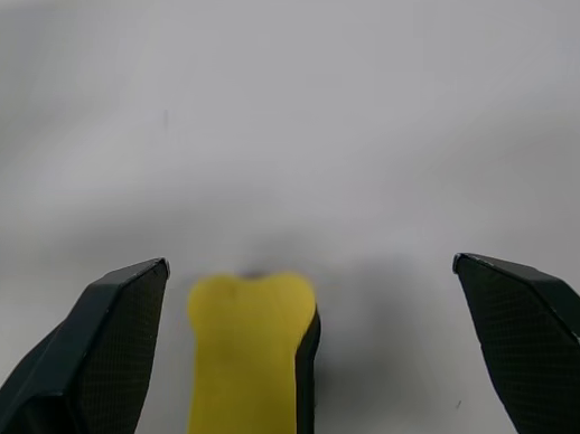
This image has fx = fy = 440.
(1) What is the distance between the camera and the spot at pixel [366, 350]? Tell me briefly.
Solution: Close to 12.1 cm.
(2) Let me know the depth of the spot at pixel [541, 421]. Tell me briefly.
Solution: That's 7.3 cm.
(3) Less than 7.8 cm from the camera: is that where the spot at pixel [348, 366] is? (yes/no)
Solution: no
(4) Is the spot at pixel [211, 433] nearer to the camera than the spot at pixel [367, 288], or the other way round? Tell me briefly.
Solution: It looks like the spot at pixel [211, 433] is nearer.
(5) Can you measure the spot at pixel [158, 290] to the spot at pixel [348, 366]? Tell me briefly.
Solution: Around 5.7 cm.
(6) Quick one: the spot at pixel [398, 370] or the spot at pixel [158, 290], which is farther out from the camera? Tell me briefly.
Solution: The spot at pixel [398, 370] is deeper.
